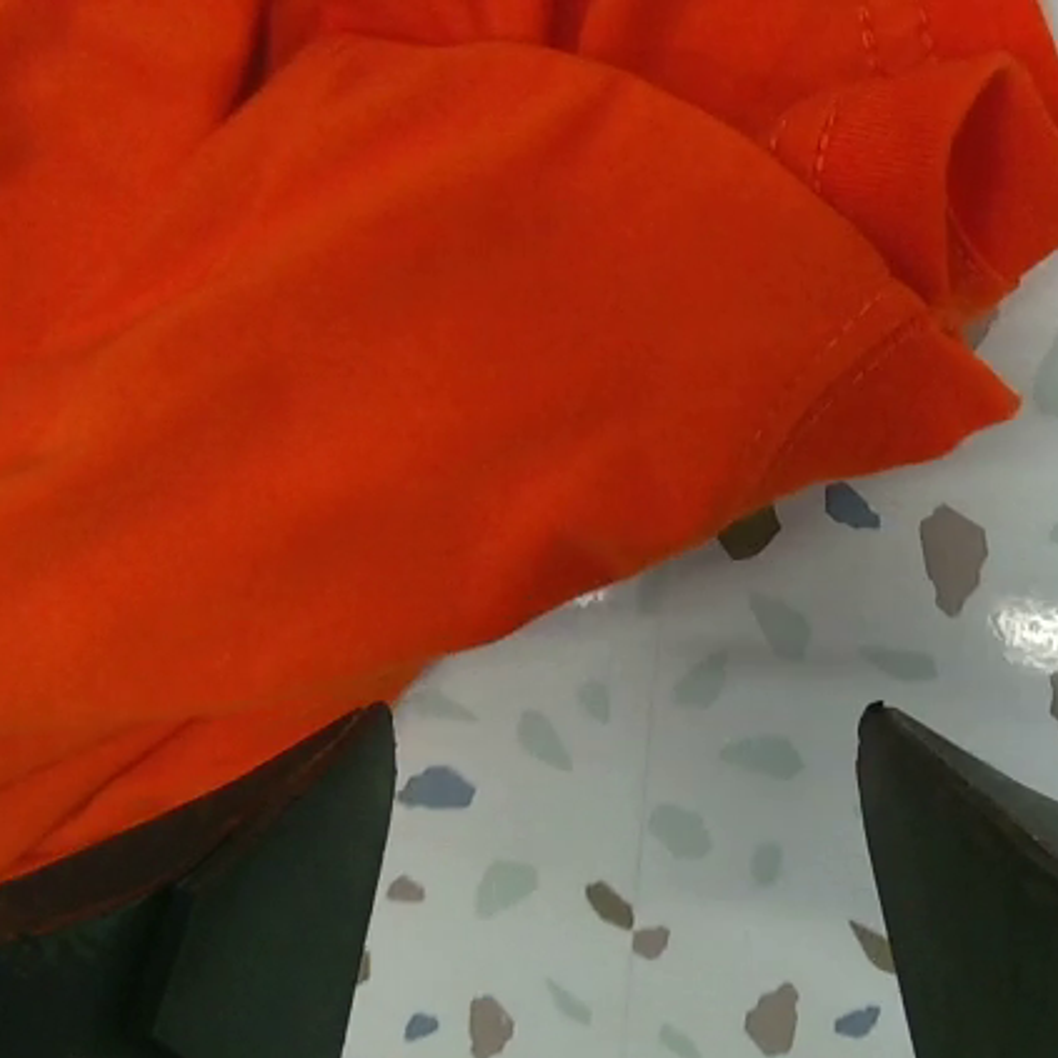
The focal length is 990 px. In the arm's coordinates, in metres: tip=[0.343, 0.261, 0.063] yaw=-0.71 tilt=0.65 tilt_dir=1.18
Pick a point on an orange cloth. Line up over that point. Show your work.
Orange cloth: at (281, 343)
Spot straight below the gripper: (689, 636)
Error right in the image ≈ -0.060 m
Error up in the image ≈ 0.057 m
Image right, in the arm's axes = (cos(yaw), sin(yaw)) = (cos(-0.71), sin(-0.71)) = (0.758, -0.652)
Image up, in the arm's axes = (-sin(yaw), cos(yaw)) = (0.652, 0.758)
Move = error right × image right + error up × image up = -0.060 × (0.758, -0.652) + 0.057 × (0.652, 0.758) = (-0.008, 0.082) m
Goal = tip + move = (0.343, 0.261) + (-0.008, 0.082) = (0.335, 0.343) m
Distance to move = √((-0.008)² + 0.082²) = 0.082 m
Lined up before moving (within 0.02 m)? 0.082 ≥ 0.02, so no
